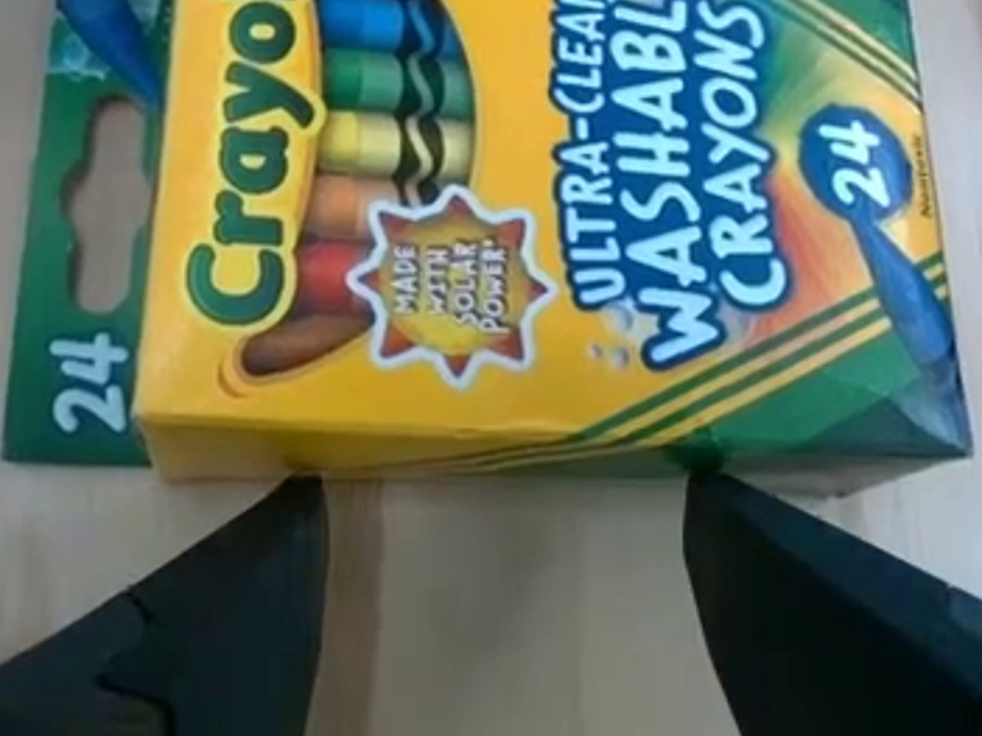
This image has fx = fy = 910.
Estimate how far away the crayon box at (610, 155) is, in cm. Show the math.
Actual size ~ 9.6 cm
Endpoints: (159, 162), (926, 151)
Size in the image = sqrt((926 - 159)**2 + (162 - 151)**2) = 767 px
Depth = focal length * actual size / size in the image = 910 * 9.6 / 767 = 11.4 cm
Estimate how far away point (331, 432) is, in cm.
9.6
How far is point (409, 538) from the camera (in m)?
0.120
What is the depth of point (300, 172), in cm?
10.0
